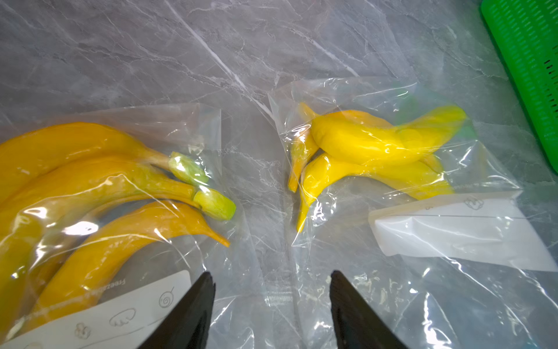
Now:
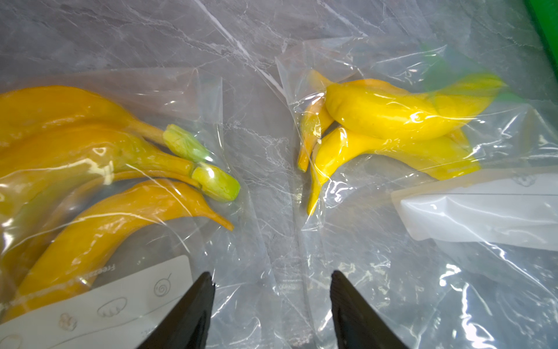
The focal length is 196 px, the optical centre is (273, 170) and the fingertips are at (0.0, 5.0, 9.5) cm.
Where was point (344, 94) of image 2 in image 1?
[327, 127]
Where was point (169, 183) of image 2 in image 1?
[172, 204]
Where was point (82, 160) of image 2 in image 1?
[100, 188]
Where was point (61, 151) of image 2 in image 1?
[82, 180]
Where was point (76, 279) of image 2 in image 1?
[92, 292]
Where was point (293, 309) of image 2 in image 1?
[283, 320]
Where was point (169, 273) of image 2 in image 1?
[172, 286]
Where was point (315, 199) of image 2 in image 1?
[303, 217]
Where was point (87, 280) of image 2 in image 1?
[101, 293]
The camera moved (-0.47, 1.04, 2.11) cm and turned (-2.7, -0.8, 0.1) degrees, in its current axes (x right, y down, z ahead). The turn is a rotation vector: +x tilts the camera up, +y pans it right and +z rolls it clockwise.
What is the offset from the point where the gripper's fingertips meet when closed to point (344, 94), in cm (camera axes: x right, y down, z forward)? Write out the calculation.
Same point in image 1: (327, 127)
Lens distortion: small, but non-square pixels can throw off triangulation
Estimated depth ≈ 15.8 cm
Right of the camera ≈ 5.7 cm
Down from the camera ≈ -5.8 cm
Offset = (right, down, depth) − fingertips = (5.7, -5.8, 15.8) − (0.0, 5.0, 9.5) = (5.7, -10.8, 6.3) cm
Between the fingers? no
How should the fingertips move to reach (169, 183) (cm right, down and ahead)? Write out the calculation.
Same point in image 1: (172, 204)
Lens distortion: small, but non-square pixels can throw off triangulation
Estimated depth ≈ 14.0 cm
Right of the camera = (x − centre x) × depth / focal length = (169 − 273) × 14.0 / 196 = -7.4 cm
Down from the camera = (y − centre y) × depth / focal length = (183 − 170) × 14.0 / 196 = 0.9 cm
Offset = (right, down, depth) − fingertips = (-7.4, 0.9, 14.0) − (0.0, 5.0, 9.5) = (-7.4, -4.1, 4.5) cm
Between the fingers? no
